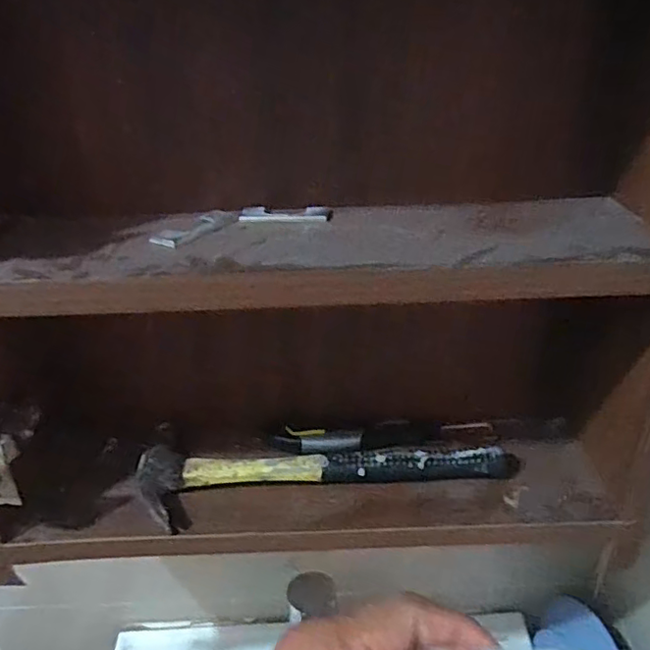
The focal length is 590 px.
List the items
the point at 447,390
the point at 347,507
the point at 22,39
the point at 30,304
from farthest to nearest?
the point at 447,390
the point at 347,507
the point at 22,39
the point at 30,304

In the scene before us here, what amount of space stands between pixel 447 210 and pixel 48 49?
288mm

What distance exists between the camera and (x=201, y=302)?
1.133 feet

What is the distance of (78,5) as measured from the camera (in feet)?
1.255

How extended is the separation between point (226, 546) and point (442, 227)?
27.8 centimetres

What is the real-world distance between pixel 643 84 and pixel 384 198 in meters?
0.183

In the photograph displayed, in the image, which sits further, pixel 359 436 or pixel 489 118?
pixel 359 436

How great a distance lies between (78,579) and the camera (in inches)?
29.90

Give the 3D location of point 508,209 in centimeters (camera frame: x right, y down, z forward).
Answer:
(13.1, -8.3, 42.5)

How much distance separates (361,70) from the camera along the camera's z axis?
0.415 meters

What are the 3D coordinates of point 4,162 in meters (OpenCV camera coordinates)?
(-0.216, -0.109, 0.399)

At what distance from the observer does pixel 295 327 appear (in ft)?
1.737

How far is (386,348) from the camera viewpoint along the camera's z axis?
0.534m

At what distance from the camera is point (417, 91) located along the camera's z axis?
41.7 cm

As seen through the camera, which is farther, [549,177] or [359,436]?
[359,436]

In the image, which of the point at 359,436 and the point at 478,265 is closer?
the point at 478,265

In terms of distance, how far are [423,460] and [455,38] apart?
0.311m

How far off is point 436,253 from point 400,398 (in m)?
0.210

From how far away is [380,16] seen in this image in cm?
39.7

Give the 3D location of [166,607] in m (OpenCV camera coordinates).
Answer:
(-0.210, 0.374, 0.786)

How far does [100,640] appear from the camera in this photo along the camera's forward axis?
2.519 ft

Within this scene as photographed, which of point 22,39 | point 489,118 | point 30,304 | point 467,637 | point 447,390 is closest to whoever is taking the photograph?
point 467,637

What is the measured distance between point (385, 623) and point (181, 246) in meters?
0.250
